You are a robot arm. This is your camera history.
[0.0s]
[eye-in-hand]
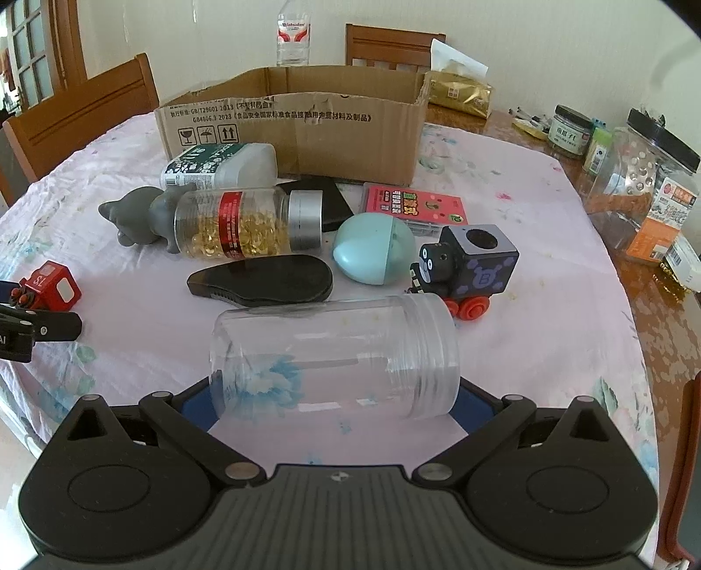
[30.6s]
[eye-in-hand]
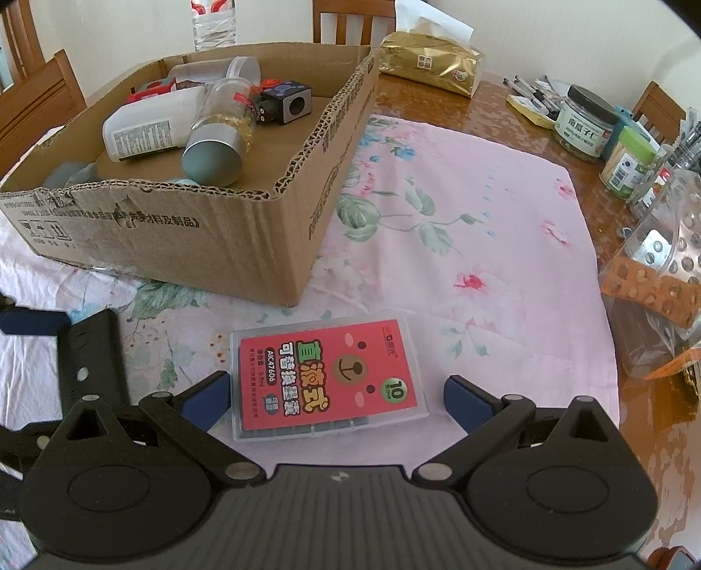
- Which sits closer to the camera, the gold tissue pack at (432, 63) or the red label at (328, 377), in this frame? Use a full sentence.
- When the gold tissue pack at (432, 63) and the red label at (328, 377) are compared by distance to the camera, the closer is the red label.
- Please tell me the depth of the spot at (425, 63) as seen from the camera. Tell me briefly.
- The spot at (425, 63) sits 32.1 centimeters from the camera.
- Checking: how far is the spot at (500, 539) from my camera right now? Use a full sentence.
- From the viewpoint of this photo, the spot at (500, 539) is 3.6 centimeters away.
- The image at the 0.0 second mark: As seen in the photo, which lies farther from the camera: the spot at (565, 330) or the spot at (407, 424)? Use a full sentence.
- Between the spot at (565, 330) and the spot at (407, 424), the greater distance from the camera belongs to the spot at (565, 330).
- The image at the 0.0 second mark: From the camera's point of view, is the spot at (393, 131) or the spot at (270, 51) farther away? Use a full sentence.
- In terms of distance to the camera, between the spot at (270, 51) and the spot at (393, 131) the larger belongs to the spot at (270, 51).
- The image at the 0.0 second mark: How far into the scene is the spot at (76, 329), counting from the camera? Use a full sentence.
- The camera is separated from the spot at (76, 329) by 15.6 centimeters.
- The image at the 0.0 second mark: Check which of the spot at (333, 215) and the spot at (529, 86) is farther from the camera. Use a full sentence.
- Between the spot at (333, 215) and the spot at (529, 86), the more distant from the lens is the spot at (529, 86).
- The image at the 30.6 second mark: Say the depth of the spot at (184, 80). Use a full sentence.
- Along the camera's viewing axis, the spot at (184, 80) is 24.1 centimeters out.
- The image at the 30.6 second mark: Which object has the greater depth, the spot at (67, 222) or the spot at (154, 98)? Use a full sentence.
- Of the pair the spot at (67, 222) and the spot at (154, 98), the one farther out is the spot at (154, 98).
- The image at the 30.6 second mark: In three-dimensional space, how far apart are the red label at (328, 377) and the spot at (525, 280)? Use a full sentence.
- From the red label at (328, 377) to the spot at (525, 280) it is 13.8 centimeters.
